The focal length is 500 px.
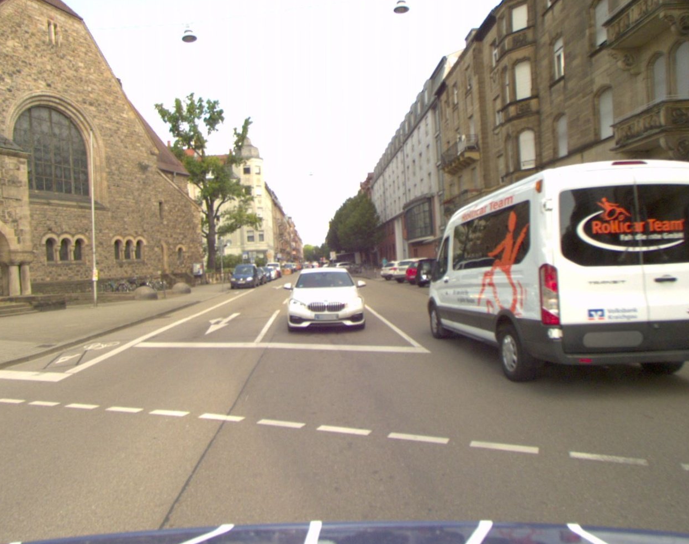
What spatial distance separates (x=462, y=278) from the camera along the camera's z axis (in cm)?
886

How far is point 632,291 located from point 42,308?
20.7 metres

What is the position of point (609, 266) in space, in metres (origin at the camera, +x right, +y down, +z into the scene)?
(2.29, -0.05, 4.53)

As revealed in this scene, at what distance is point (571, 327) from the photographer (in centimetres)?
474

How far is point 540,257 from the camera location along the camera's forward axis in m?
5.15

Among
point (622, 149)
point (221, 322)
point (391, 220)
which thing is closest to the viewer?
point (221, 322)

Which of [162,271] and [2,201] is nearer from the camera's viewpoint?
[2,201]

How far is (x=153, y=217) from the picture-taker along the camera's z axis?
1472 inches

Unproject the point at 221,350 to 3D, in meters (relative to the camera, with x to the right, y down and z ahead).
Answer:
(-2.58, 1.63, 10.26)

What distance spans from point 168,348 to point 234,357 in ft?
7.70

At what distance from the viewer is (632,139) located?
1727cm

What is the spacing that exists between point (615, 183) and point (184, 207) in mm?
41405

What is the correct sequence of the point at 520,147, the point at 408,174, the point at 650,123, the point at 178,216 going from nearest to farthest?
the point at 650,123, the point at 520,147, the point at 178,216, the point at 408,174

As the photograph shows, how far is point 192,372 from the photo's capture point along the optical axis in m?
8.35

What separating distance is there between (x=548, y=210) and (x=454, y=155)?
3486cm

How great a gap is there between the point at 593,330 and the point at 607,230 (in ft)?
2.92

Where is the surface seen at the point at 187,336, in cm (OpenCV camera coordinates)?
(-408, 167, 1273)

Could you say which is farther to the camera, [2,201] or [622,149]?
[2,201]

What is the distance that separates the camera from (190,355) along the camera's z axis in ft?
32.9

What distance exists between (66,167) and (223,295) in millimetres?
13286

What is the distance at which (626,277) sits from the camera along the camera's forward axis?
454 cm

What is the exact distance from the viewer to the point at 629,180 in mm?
4537

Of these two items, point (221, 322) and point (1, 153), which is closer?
point (221, 322)
